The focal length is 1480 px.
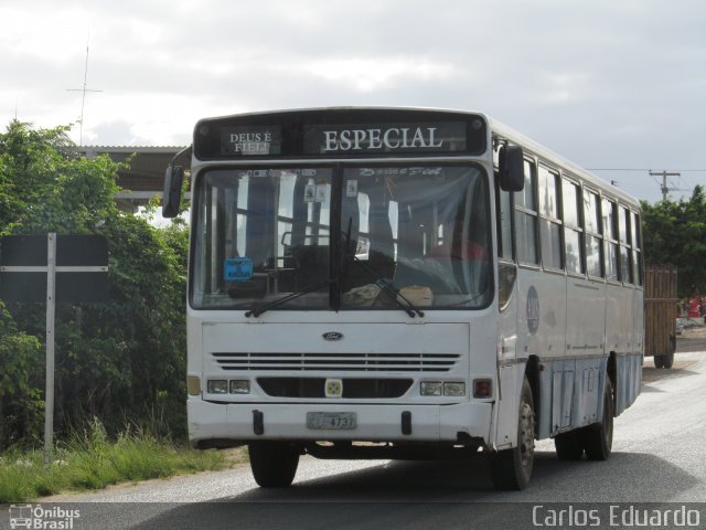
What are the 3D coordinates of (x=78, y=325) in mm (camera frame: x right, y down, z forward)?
(-3642, 799, 19609)

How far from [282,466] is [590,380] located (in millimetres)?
4266

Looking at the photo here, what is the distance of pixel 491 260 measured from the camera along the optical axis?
11320 mm

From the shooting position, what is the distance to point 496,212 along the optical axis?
37.9 feet

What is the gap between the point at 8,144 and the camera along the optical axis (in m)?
20.8

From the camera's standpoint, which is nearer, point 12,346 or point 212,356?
point 212,356

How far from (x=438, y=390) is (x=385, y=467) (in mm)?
4705

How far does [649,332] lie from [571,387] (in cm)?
2930

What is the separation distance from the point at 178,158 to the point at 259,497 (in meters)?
2.88

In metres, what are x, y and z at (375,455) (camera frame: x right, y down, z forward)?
(0.18, 1.53, 11.87)

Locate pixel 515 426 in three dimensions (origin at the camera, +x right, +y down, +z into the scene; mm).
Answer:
(1312, 1303, 11906)

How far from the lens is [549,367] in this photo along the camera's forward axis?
44.8 feet

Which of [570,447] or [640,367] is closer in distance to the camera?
[570,447]

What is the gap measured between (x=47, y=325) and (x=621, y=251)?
7498 mm

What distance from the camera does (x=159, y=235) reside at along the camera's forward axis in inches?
827

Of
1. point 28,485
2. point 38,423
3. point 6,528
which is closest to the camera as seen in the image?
point 6,528

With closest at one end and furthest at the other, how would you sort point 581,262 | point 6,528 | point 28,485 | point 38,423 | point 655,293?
point 6,528, point 28,485, point 581,262, point 38,423, point 655,293

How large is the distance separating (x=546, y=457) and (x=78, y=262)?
21.0 feet

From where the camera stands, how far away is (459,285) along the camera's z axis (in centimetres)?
1128

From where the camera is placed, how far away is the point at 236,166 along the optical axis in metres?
11.7

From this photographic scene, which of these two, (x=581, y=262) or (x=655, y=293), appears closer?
(x=581, y=262)

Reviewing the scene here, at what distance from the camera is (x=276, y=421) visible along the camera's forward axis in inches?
441

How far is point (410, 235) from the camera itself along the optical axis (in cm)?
1134
